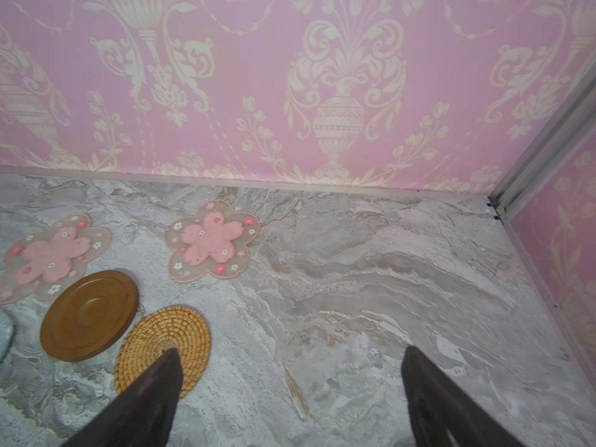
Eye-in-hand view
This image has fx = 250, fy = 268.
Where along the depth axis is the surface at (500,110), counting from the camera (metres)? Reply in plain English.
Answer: Maybe 0.382 m.
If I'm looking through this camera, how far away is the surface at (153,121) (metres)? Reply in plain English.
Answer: About 0.431 m.
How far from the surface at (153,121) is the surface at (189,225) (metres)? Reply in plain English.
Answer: The distance is about 0.187 m.
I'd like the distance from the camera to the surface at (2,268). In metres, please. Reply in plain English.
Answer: Estimated at 0.365 m.
